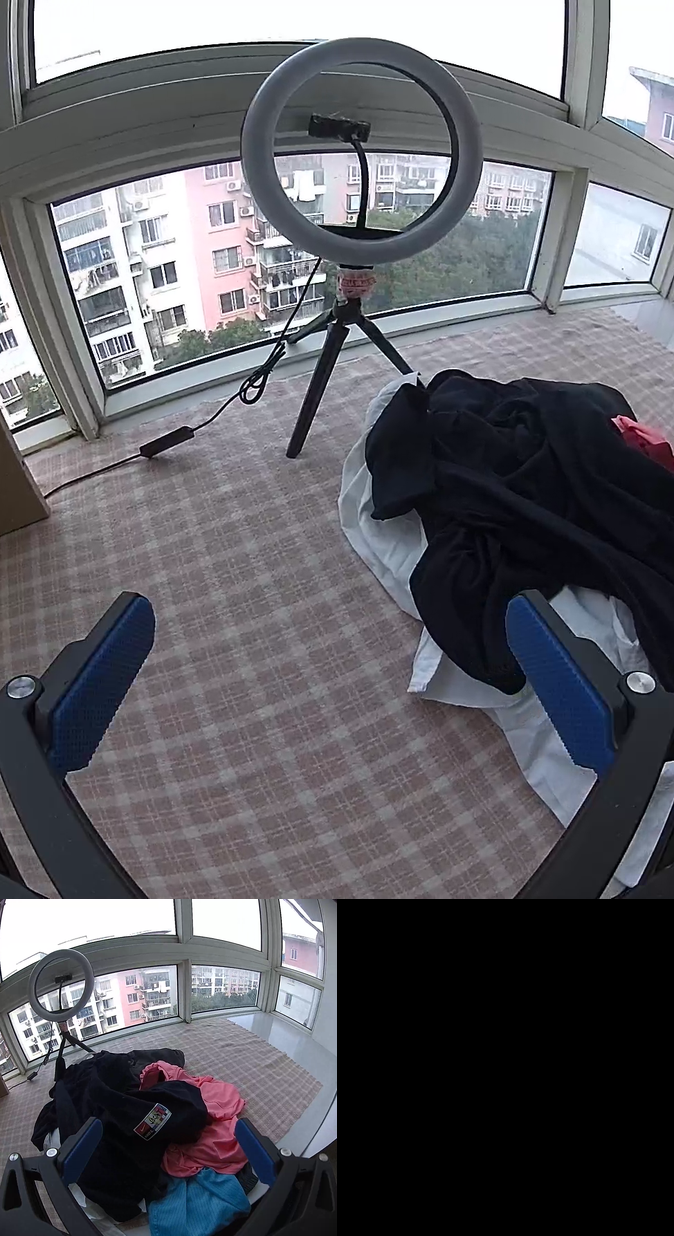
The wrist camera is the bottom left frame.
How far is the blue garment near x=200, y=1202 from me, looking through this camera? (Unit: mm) From the viewpoint of this photo, the blue garment near x=200, y=1202 is 209 mm away.
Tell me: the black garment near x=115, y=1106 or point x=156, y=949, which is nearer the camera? Between the black garment near x=115, y=1106 and point x=156, y=949, the lens is nearest to the black garment near x=115, y=1106.
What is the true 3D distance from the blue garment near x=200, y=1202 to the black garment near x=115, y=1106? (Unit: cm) The 3D distance between the blue garment near x=200, y=1202 and the black garment near x=115, y=1106 comes to 23.4 cm.
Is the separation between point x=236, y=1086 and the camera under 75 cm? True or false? True.
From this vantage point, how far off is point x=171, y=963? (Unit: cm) The camera sees point x=171, y=963 at a depth of 65.6 cm.
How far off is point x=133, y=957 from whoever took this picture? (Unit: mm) Point x=133, y=957 lies at roughly 531 mm from the camera.
